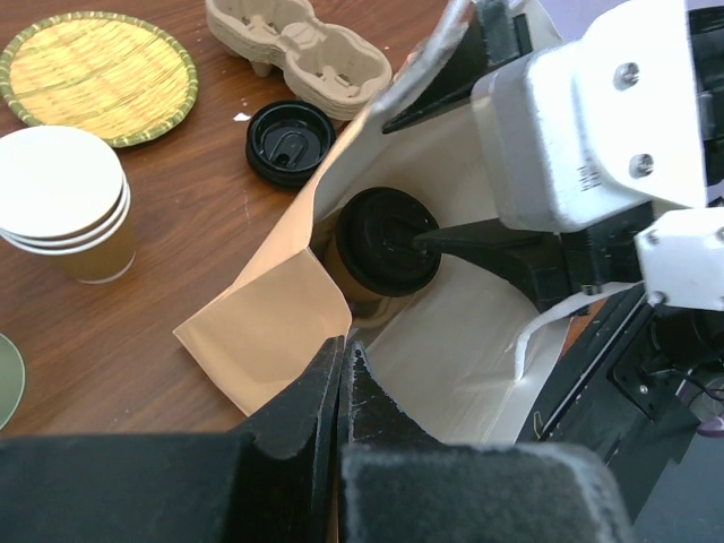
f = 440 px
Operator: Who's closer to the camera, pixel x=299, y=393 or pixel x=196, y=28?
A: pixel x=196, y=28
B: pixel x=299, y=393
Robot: B
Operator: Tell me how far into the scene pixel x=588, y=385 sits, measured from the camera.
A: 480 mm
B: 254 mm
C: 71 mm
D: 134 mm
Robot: A
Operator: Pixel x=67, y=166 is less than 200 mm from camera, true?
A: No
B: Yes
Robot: A
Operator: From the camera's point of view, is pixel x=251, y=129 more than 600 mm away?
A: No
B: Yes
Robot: A
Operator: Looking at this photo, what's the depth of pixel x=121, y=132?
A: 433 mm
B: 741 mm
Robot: A
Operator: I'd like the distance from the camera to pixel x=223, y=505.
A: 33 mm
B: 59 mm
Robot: A
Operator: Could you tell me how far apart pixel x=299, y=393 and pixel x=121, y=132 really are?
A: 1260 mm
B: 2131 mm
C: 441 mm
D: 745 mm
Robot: C
